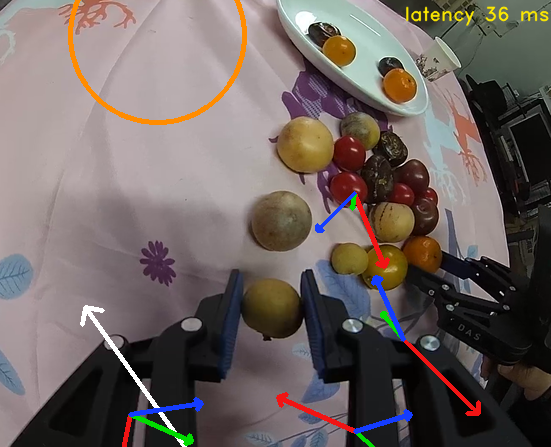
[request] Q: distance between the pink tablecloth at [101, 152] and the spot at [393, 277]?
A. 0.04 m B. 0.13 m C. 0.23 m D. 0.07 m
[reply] C. 0.23 m
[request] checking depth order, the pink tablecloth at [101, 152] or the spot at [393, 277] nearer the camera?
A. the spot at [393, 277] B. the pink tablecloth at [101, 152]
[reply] B. the pink tablecloth at [101, 152]
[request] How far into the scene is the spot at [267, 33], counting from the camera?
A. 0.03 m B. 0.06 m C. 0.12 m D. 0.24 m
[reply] D. 0.24 m
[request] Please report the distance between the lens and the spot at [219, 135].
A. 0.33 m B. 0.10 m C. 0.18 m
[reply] C. 0.18 m
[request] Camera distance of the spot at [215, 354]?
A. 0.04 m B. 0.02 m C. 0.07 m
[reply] C. 0.07 m
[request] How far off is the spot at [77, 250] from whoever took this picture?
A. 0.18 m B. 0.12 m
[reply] B. 0.12 m
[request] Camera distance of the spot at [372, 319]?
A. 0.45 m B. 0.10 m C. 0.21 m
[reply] C. 0.21 m
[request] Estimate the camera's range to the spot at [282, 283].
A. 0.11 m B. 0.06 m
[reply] A. 0.11 m
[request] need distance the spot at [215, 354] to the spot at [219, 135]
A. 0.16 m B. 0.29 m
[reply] A. 0.16 m
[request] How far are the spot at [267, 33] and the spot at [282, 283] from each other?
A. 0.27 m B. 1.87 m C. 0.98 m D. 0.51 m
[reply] A. 0.27 m
